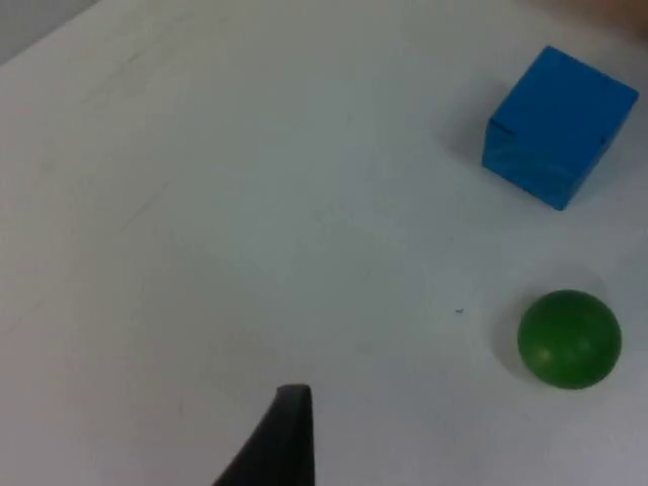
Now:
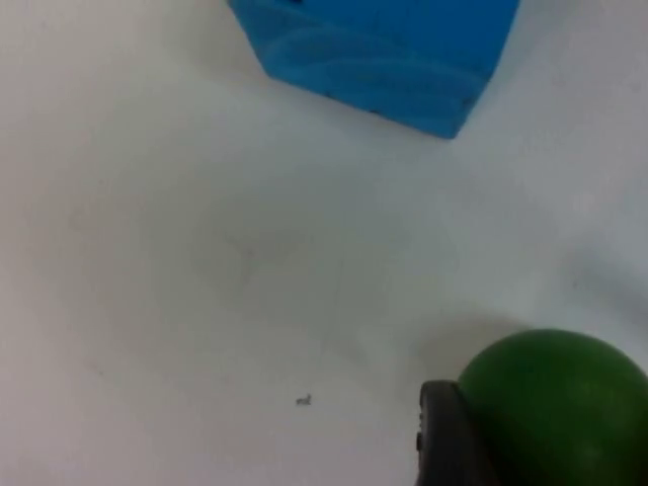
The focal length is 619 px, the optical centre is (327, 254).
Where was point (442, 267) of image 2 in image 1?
[537, 265]
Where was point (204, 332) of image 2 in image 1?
[418, 267]
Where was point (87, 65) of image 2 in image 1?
[394, 145]
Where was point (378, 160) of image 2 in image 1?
[517, 212]
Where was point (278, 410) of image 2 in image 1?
[444, 309]
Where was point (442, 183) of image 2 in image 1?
[545, 229]
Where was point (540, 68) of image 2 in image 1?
[603, 190]
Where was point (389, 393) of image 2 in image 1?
[498, 314]
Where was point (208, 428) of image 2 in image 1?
[409, 309]
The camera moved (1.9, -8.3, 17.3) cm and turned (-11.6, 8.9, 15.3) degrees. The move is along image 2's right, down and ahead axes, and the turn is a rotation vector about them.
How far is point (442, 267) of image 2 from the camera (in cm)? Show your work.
Same point in image 1: (537, 265)
Lens distortion: small
With the camera's turn undone = (537, 265) rotated by (11.6, -8.9, -15.3) degrees = (418, 99)
Parallax in y = 99 − 267 = -168 px
Pixels from centre = 99 − 254 = -155 px
Depth = (focal length × move down − pixels from centre × move ahead) / parallax = (619 × (-8.3) − (-155) × 17.3) / (-168) = (-5137.7 − (-2681.5)) / (-168) = -2456.2 / (-168) = 14.6 cm
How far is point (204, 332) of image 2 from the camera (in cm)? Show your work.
Same point in image 1: (418, 267)
Lens distortion: small
With the camera's turn undone = (418, 267) rotated by (11.6, -8.9, -15.3) degrees = (306, 130)
Parallax in y = 130 − 332 = -202 px
Pixels from centre = 130 − 254 = -124 px
Depth = (focal length × move down − pixels from centre × move ahead) / parallax = (619 × (-8.3) − (-124) × 17.3) / (-202) = (-5137.7 − (-2145.2)) / (-202) = -2992.5 / (-202) = 14.8 cm
